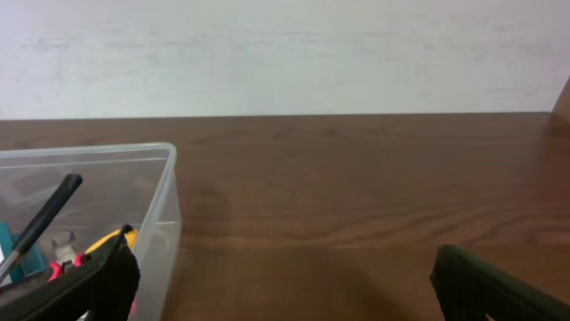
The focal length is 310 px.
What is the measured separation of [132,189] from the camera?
1.089 ft

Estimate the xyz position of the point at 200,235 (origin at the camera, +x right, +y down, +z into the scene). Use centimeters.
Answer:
(-9.4, 8.3, 34.2)

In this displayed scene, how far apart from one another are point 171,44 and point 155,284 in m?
0.43

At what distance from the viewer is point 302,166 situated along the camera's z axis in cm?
46.0

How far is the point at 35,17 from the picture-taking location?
52.0cm

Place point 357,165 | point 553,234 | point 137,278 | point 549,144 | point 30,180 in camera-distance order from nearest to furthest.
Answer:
point 137,278, point 30,180, point 553,234, point 357,165, point 549,144

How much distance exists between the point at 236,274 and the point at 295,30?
41.8 centimetres

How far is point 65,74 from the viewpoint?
57.3cm

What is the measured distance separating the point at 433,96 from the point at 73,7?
2.198 feet

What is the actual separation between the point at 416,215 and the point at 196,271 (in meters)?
0.25

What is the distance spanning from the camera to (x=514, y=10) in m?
0.53

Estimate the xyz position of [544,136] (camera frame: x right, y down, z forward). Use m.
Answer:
(0.453, -0.043, 0.538)

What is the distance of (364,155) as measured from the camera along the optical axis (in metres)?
0.49

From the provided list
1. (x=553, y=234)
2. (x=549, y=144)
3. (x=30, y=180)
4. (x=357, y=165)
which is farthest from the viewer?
(x=549, y=144)

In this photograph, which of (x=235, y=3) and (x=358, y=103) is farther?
(x=358, y=103)

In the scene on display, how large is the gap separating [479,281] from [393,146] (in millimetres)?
457

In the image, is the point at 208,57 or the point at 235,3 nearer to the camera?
the point at 235,3

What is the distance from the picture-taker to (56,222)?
342 millimetres

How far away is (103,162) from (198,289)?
159 mm

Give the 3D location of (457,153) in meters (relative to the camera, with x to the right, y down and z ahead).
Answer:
(0.273, -0.011, 0.488)

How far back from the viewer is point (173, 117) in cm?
61.8

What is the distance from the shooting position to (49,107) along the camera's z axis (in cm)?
60.9
